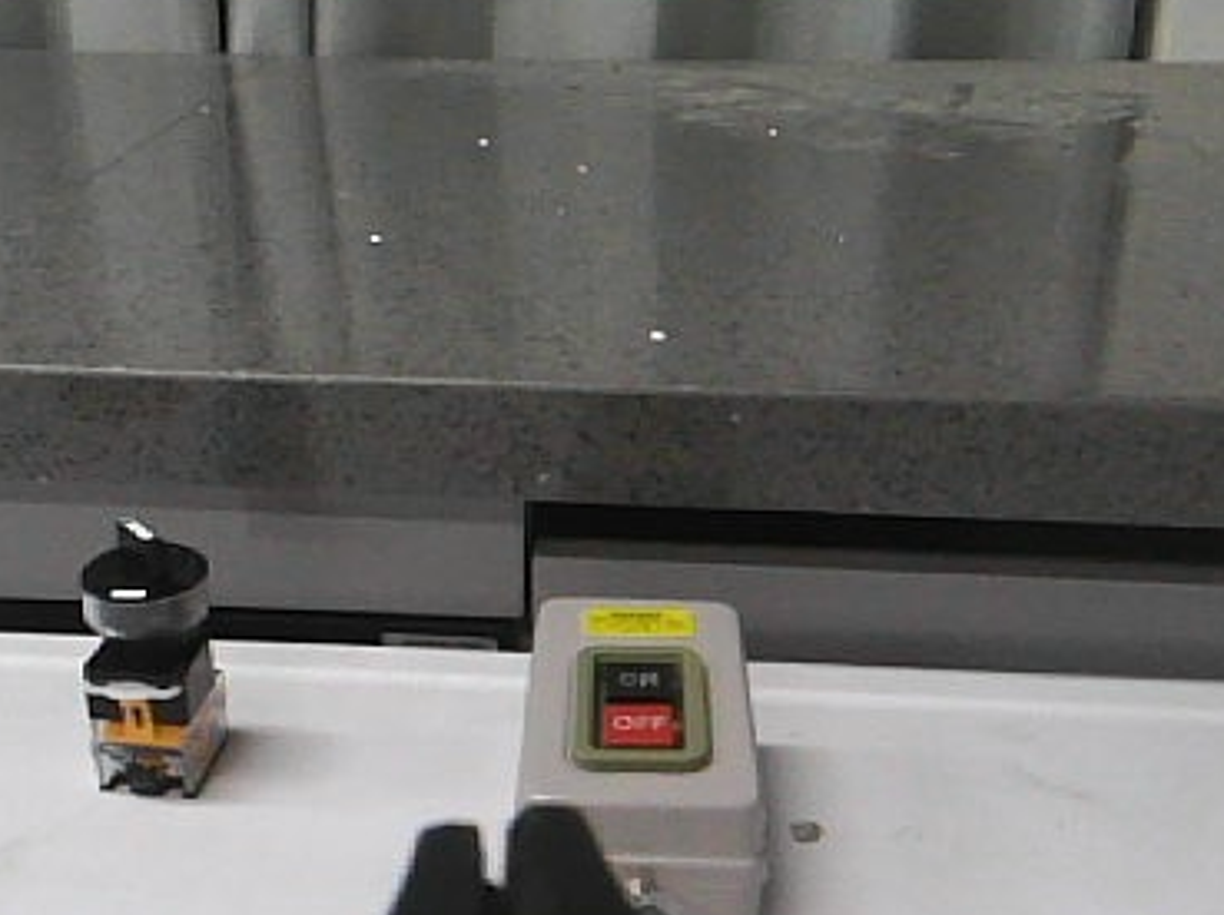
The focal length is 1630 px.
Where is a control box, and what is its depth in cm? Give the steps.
Position in the image: (641, 731)
Opposite edges: (519, 785), (757, 785)
Size in pixels = 757 − 519 = 238 px
Real size ≈ 5.5 cm
Distance = focal length × real size ÷ size in pixels = 1630 × 5.5 ÷ 238 = 37.7 cm
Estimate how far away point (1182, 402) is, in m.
0.474
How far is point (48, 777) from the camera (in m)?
0.469
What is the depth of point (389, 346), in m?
0.526
